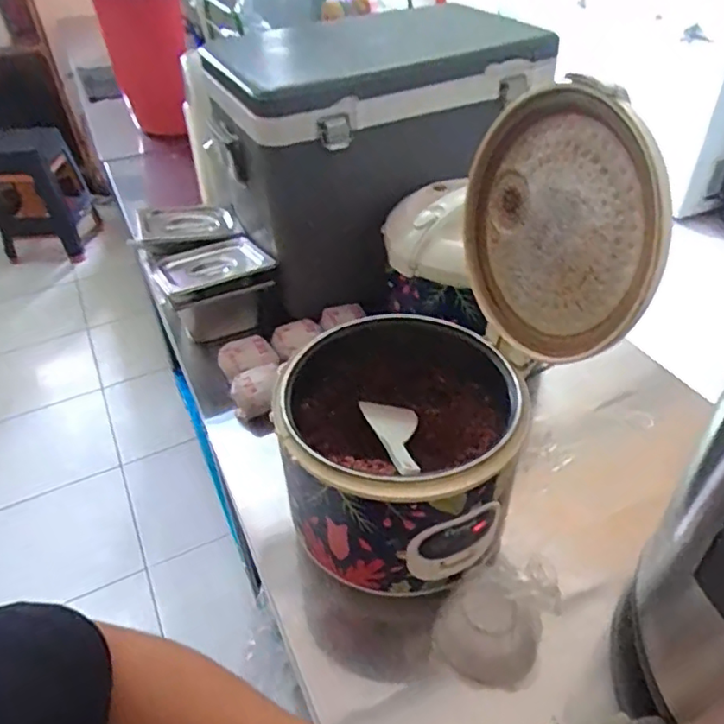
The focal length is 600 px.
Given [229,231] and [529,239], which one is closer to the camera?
[529,239]

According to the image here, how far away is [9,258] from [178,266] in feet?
6.563

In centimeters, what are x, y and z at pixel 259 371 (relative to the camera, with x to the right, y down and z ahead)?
(-14.7, 1.3, 85.6)

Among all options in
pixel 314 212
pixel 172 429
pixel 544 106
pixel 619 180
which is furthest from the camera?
pixel 172 429

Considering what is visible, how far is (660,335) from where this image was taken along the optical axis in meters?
0.890

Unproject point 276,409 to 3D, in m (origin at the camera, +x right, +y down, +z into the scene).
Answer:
(-0.084, 0.047, 0.590)

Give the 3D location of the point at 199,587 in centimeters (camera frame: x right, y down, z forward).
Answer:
(-46.4, 64.4, 170.3)

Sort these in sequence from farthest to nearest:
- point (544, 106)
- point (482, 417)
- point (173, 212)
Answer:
point (173, 212) > point (482, 417) > point (544, 106)

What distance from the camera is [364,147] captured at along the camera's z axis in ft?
2.859

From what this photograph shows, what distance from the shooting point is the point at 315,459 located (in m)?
0.545

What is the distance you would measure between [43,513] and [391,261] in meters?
1.615

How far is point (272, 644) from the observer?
106.2 cm

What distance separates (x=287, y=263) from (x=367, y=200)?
171 millimetres

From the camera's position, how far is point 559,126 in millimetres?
543

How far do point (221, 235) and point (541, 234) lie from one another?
63.0 cm

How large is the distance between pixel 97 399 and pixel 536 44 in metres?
1.677

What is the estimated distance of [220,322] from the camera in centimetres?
100.0

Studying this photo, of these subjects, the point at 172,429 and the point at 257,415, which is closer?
the point at 257,415

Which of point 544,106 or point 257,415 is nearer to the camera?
point 544,106

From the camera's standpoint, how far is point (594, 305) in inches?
21.33

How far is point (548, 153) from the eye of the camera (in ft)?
1.851

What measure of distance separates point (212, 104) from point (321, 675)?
1.032 m

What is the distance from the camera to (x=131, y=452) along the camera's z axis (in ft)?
6.473
